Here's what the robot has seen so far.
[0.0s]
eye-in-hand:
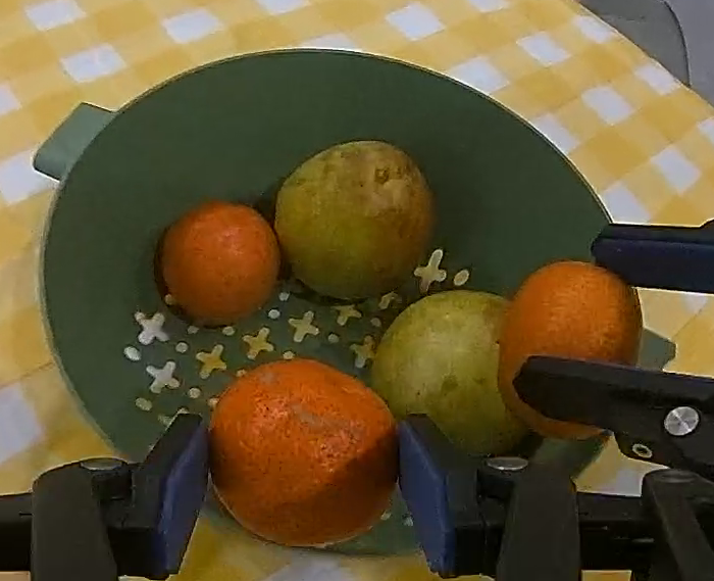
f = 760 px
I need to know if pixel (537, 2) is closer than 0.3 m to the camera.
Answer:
Nope.
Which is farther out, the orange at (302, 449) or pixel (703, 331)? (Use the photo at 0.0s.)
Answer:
Pixel (703, 331).
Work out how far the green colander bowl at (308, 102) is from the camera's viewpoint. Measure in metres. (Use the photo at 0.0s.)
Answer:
0.30 m.
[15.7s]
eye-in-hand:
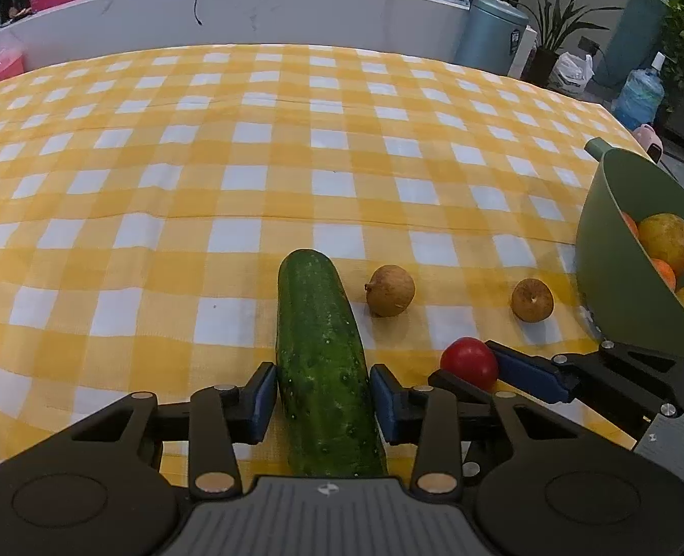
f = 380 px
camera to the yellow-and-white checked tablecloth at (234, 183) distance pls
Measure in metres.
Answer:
0.25 m.
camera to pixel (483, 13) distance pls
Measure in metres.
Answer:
1.16 m.
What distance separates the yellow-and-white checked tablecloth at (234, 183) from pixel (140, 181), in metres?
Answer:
0.07 m.
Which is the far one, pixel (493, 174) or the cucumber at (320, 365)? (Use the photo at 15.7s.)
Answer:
Pixel (493, 174).
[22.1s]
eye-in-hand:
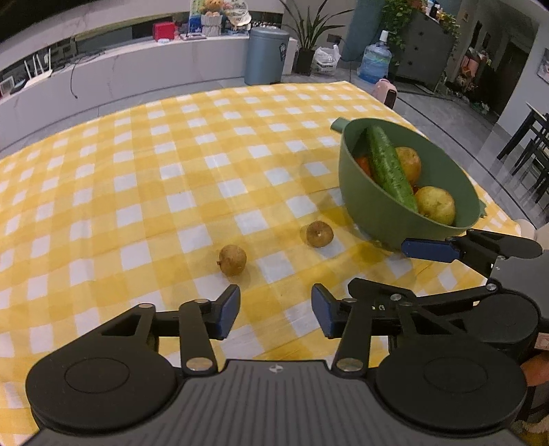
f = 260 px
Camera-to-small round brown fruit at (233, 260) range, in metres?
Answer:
0.22 m.
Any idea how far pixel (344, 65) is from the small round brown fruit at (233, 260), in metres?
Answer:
2.67 m.
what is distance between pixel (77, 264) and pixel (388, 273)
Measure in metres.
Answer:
0.33 m.
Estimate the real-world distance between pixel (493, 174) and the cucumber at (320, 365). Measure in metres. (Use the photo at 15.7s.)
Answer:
0.25 m.
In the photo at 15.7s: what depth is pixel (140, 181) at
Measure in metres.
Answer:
0.24 m.
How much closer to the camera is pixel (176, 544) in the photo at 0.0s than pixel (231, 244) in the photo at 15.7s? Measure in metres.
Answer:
0.11 m.
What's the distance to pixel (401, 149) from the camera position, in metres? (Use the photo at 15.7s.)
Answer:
0.30 m.
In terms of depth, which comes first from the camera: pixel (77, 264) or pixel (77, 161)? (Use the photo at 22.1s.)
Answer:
Pixel (77, 264).
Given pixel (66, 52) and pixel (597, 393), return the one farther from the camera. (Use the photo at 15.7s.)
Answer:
Pixel (66, 52).
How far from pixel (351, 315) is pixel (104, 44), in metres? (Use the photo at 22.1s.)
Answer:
1.96 m.
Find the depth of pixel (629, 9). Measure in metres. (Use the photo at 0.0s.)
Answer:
0.75 m.
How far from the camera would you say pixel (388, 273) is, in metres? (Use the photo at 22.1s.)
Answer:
0.25 m.
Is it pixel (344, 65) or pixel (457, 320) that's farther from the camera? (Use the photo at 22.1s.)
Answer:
Pixel (344, 65).
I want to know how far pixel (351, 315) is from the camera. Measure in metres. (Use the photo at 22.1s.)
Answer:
0.09 m.
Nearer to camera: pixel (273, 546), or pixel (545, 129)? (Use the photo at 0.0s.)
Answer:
Pixel (273, 546).
